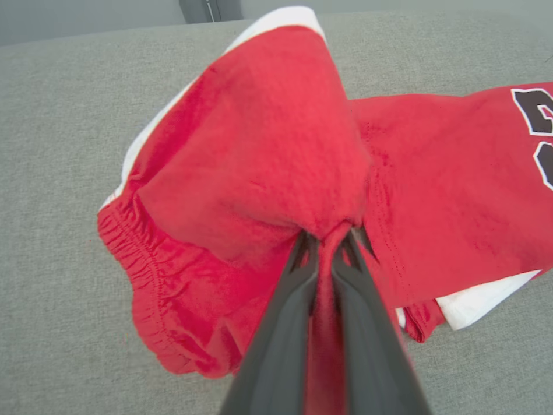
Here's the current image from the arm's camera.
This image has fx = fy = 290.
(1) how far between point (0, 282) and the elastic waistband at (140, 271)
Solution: That's roughly 13.0 cm.
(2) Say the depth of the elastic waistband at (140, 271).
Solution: Roughly 16.4 cm from the viewpoint.
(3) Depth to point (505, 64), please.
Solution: The camera is 26.5 cm from point (505, 64).
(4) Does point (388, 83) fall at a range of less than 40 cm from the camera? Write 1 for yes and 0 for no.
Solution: 1
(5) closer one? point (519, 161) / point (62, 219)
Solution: Point (519, 161) is closer.
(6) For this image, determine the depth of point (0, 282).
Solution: Estimated at 21.4 cm.
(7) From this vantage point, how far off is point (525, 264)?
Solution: It's roughly 17.7 cm from the lens.
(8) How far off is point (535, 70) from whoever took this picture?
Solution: Approximately 26.2 cm.
